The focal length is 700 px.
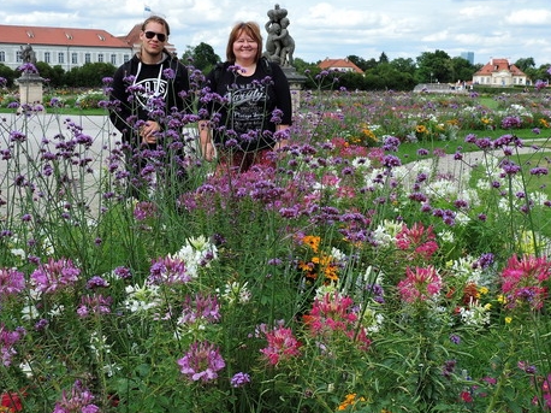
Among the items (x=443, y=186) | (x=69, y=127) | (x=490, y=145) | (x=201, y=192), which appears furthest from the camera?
(x=443, y=186)

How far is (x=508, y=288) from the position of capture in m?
2.07

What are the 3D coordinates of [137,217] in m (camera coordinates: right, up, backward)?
(-0.72, -0.06, -3.65)

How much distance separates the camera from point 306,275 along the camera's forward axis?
3895 mm

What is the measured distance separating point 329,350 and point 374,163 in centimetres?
405

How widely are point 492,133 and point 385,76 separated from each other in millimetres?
59111

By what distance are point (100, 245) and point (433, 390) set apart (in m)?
2.00

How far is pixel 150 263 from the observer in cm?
306

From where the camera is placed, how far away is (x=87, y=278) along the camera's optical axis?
286cm

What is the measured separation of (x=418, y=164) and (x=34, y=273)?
19.1 ft

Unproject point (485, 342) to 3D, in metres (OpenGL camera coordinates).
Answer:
(0.97, -0.63, -3.27)

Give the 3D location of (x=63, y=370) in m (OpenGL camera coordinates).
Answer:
(-0.69, -0.54, -2.29)

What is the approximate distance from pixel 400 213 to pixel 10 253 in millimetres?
2984

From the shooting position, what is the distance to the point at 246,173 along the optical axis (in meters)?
3.99

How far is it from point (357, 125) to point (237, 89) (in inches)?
354

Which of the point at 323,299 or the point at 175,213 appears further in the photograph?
the point at 175,213

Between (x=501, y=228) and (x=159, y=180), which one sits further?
(x=501, y=228)

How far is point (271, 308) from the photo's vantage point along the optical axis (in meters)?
2.52

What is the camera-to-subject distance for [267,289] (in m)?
2.97

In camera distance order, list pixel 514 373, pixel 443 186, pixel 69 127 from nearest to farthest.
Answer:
pixel 514 373 → pixel 69 127 → pixel 443 186

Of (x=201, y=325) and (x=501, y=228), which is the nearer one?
(x=201, y=325)

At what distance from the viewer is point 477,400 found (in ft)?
7.47

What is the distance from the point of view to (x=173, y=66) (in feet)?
17.5
